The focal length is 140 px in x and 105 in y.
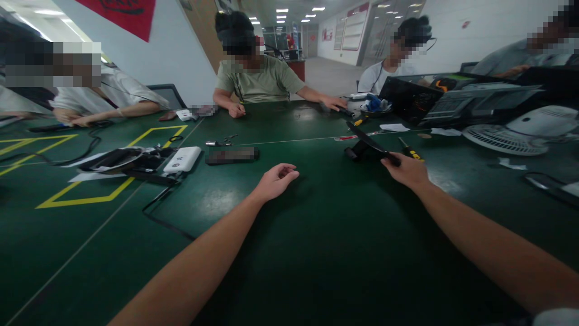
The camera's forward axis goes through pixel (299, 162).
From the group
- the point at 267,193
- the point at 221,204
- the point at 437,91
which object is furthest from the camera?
the point at 437,91

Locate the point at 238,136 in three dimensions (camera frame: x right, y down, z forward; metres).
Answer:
(-0.280, -0.159, 0.647)

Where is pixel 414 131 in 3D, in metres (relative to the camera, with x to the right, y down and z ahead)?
(0.515, -0.185, 0.632)

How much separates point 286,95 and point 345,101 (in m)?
0.532

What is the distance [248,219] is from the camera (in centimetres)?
28.6

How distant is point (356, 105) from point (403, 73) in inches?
29.37

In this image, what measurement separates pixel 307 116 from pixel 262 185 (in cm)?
64.8

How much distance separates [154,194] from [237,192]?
232mm

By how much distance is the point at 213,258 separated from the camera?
0.233 metres

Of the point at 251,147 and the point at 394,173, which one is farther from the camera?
the point at 251,147

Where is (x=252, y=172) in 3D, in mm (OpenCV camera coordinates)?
(-152, 44, 456)

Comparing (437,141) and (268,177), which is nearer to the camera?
(268,177)

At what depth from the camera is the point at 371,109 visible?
0.715 metres

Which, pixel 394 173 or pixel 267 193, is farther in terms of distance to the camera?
pixel 394 173

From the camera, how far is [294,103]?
1.004 metres

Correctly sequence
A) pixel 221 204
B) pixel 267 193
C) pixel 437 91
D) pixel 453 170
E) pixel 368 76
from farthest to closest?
pixel 368 76 > pixel 437 91 > pixel 453 170 > pixel 221 204 > pixel 267 193

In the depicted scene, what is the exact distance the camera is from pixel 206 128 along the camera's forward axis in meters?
0.729

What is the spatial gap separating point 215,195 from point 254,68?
3.305 ft

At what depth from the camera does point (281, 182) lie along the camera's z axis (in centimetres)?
33.2

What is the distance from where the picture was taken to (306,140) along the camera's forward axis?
590mm

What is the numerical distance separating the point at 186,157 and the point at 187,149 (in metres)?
0.064

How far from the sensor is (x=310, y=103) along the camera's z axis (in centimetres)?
98.1

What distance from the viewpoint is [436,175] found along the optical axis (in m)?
0.423
